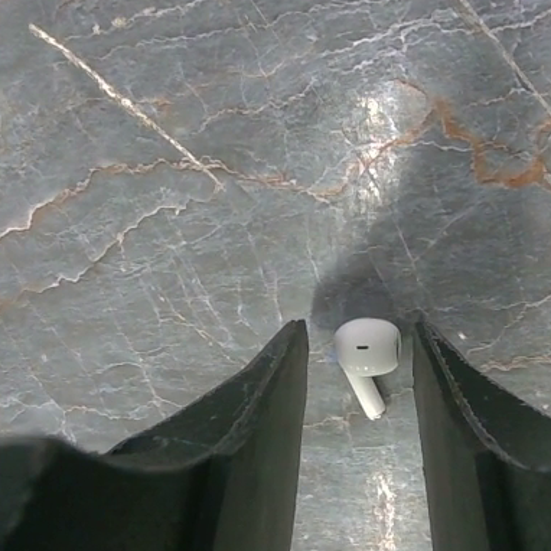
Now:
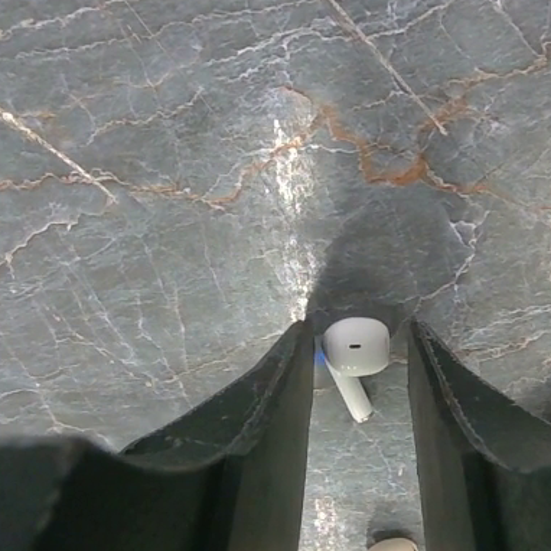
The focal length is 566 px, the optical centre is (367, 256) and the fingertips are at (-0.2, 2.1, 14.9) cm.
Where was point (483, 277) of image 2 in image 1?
out of view
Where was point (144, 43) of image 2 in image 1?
[260, 33]
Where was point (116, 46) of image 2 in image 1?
[232, 35]
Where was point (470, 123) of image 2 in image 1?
out of view
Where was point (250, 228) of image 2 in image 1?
[354, 223]
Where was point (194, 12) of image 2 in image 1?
[311, 1]
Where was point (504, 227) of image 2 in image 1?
out of view
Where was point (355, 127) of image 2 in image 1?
[470, 125]
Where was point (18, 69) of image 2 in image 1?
[138, 57]
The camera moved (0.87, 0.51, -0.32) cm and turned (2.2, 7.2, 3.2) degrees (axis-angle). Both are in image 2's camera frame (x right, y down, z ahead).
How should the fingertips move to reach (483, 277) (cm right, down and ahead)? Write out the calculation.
Match in image 1: out of view, so can't triangulate
Estimated depth ≈ 14.6 cm
Right of the camera = (x − centre x) × depth / focal length = (483 − 367) × 14.6 / 566 = 3.0 cm
Down from the camera = (y − centre y) × depth / focal length = (277 − 256) × 14.6 / 566 = 0.5 cm
Offset = (right, down, depth) − fingertips = (3.0, 0.5, 14.6) − (-0.2, 2.1, 14.9) = (3.2, -1.6, -0.3) cm
Between the fingers? maybe
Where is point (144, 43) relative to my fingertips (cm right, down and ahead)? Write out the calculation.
Match in image 1: (260, 33)
Lens distortion: small
With the camera's turn undone = (260, 33) rotated by (-2.2, -7.2, -3.2) degrees = (174, 59)
Parallax in x = 174 − 144 = 30 px
Pixels from centre = 174 − 367 = -193 px
Depth = (focal length × move right − pixels from centre × move ahead) / parallax = (566 × 0.87 − (-193) × (-0.32)) / 30 = (492.42 − 61.76) / 30 = 430.66 / 30 = 14.4 cm
Right of the camera = (x − centre x) × depth / focal length = (144 − 367) × 14.4 / 566 = -5.7 cm
Down from the camera = (y − centre y) × depth / focal length = (43 − 256) × 14.4 / 566 = -5.4 cm
Offset = (right, down, depth) − fingertips = (-5.7, -5.4, 14.4) − (-0.2, 2.1, 14.9) = (-5.5, -7.5, -0.5) cm
Between the fingers? no
